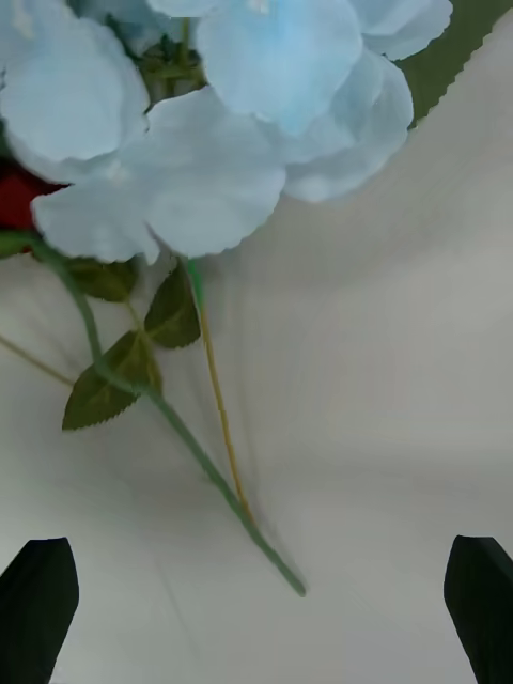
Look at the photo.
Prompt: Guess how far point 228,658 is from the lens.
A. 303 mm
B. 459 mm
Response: A.

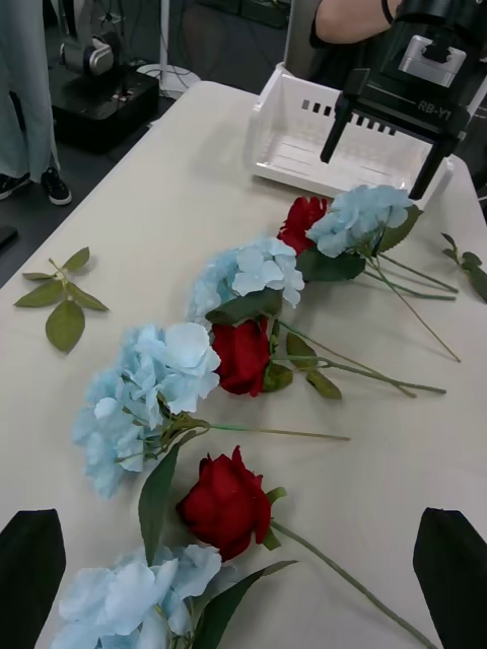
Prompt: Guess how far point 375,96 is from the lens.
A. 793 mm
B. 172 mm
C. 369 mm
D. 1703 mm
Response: C.

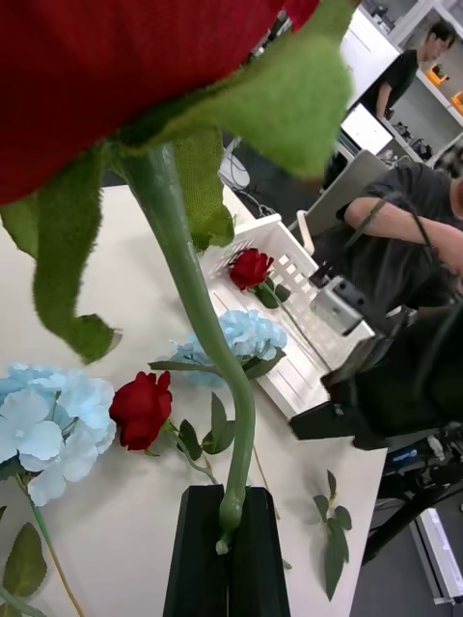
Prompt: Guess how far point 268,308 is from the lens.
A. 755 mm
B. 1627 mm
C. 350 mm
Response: A.

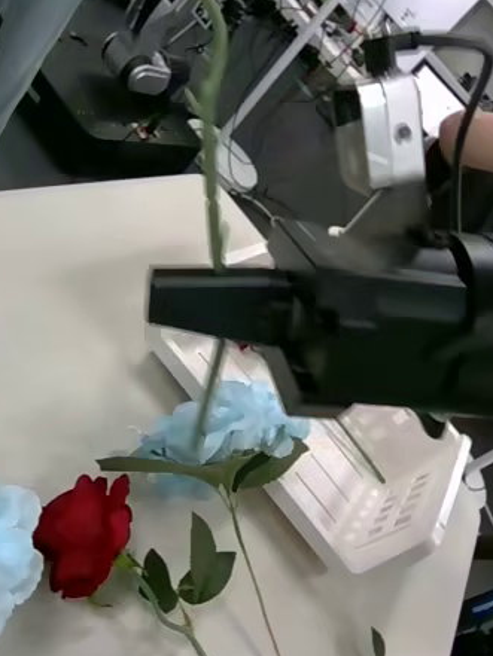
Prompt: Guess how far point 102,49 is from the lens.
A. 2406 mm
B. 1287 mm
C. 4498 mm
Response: A.

